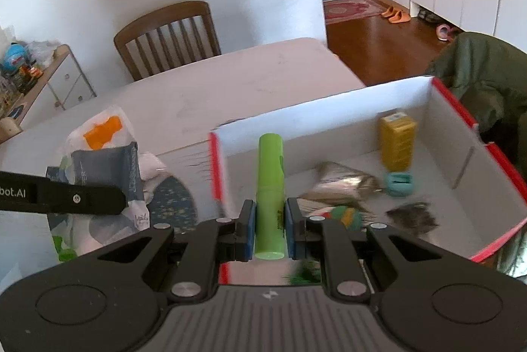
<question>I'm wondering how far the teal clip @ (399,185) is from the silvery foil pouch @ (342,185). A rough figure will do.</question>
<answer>Around 0.08 m.</answer>
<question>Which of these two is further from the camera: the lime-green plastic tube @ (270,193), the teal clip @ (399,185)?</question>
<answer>The teal clip.</answer>
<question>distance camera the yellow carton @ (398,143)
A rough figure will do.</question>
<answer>Around 0.31 m.</answer>
